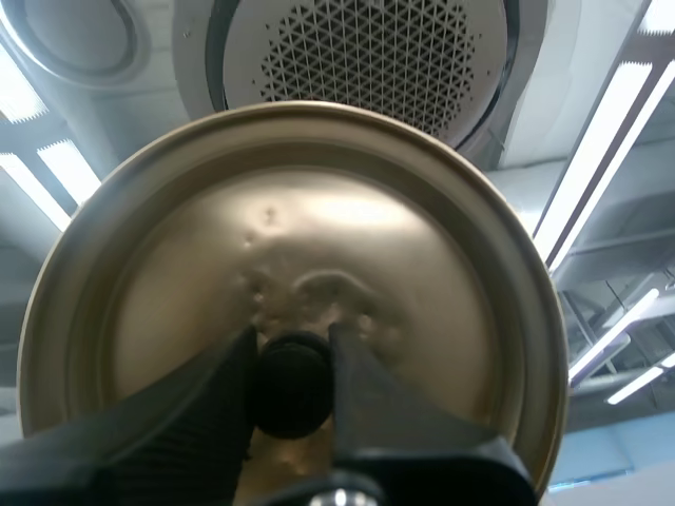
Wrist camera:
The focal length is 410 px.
Depth reading at the spot at pixel (186, 32)? 100.8 centimetres.
Which is the more distant of the spot at pixel (566, 230) and the spot at pixel (252, 86)? The spot at pixel (566, 230).
Calculate the distance from the spot at pixel (252, 86) to the spot at pixel (186, 32). 20.2 centimetres.
What's the distance from my viewpoint to the spot at pixel (591, 332)? 454.0 centimetres.
How far from the camera would you say the spot at pixel (136, 55) is? 119.1 centimetres.
For this image, determine the depth of the spot at pixel (199, 105). 116.4 centimetres.
